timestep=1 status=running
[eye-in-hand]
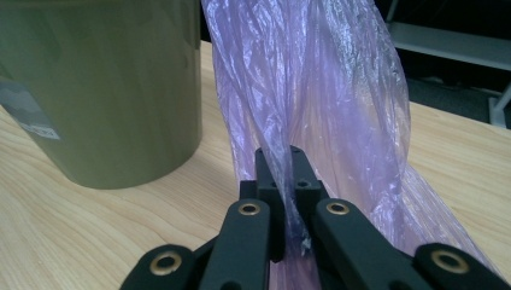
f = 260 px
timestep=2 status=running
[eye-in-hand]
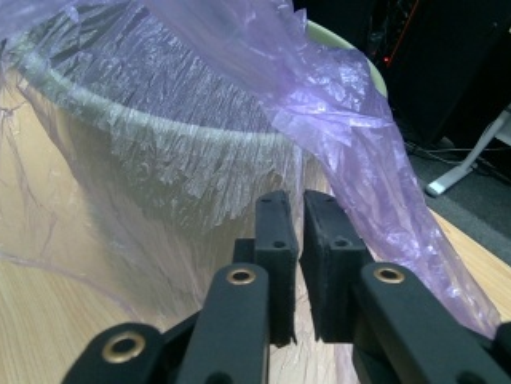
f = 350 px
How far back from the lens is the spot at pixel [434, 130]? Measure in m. 1.620 m
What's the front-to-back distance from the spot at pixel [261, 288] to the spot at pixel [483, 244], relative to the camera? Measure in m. 1.368 m
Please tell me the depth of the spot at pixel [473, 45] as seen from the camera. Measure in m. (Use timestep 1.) 1.493 m
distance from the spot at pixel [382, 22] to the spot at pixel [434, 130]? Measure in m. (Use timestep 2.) 0.628 m
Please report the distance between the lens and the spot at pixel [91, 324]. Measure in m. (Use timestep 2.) 0.268 m
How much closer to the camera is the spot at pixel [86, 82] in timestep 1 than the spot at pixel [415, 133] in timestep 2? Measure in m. 1.586 m
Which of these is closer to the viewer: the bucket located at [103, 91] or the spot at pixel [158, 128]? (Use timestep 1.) the bucket located at [103, 91]
